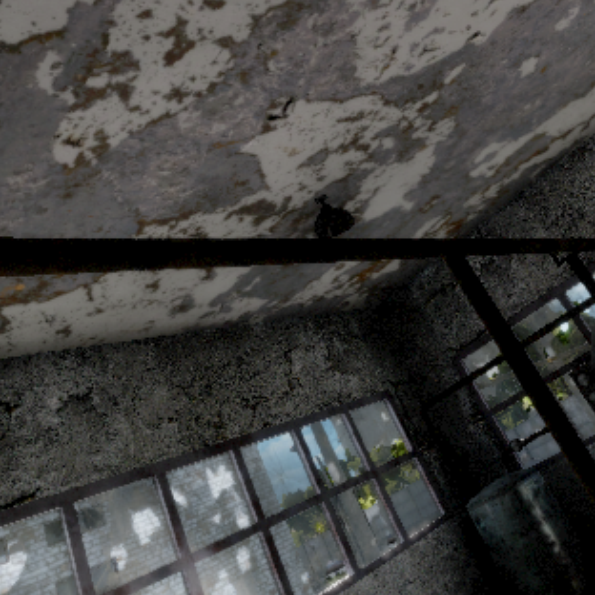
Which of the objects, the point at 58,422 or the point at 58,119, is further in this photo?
the point at 58,422

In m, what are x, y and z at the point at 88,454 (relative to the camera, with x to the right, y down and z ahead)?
(-2.62, 1.89, 8.39)

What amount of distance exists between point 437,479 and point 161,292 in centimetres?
675

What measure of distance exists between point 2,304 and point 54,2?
4141 millimetres

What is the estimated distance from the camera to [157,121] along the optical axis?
534cm

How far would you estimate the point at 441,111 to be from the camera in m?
7.31

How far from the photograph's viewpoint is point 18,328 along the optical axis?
7772 millimetres

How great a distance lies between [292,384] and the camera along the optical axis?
36.7 ft

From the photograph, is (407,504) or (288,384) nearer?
(288,384)

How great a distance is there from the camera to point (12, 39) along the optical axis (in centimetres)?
399

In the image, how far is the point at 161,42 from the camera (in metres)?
4.53

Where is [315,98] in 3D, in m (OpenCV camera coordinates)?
(0.19, -2.06, 5.99)

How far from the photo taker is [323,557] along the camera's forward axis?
202 ft

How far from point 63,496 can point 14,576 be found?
2508 cm

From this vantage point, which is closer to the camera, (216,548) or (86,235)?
(86,235)

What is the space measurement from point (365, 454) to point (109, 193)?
23.8 ft

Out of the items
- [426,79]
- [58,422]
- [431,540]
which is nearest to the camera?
[426,79]

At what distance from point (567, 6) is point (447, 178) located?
3317 mm

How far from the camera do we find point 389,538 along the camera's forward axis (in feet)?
171

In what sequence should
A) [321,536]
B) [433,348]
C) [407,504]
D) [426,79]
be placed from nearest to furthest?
[426,79]
[433,348]
[407,504]
[321,536]

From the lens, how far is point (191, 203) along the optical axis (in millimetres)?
6823

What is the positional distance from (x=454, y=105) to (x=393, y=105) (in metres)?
1.08

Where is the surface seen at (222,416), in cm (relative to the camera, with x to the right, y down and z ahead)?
(-113, 172, 994)
